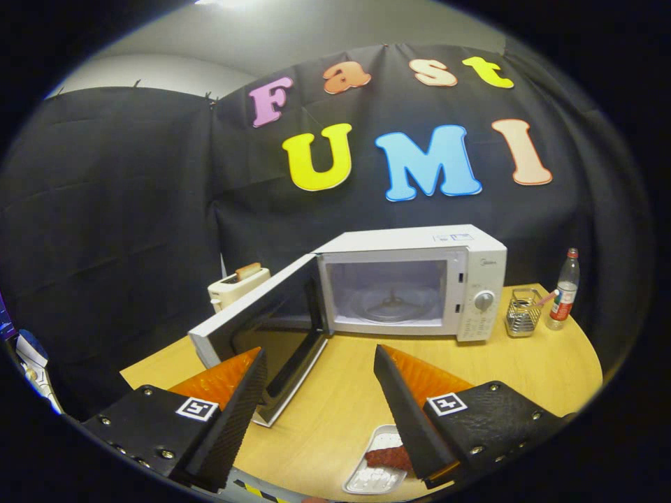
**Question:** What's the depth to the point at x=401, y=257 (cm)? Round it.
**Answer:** 41

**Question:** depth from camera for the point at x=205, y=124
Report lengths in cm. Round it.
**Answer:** 90

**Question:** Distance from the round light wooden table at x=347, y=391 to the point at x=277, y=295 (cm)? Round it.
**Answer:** 24

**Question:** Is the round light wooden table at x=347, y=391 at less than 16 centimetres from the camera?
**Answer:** no

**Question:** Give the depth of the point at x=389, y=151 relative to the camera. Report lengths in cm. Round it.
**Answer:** 74

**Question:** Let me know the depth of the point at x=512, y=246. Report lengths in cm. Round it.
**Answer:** 60

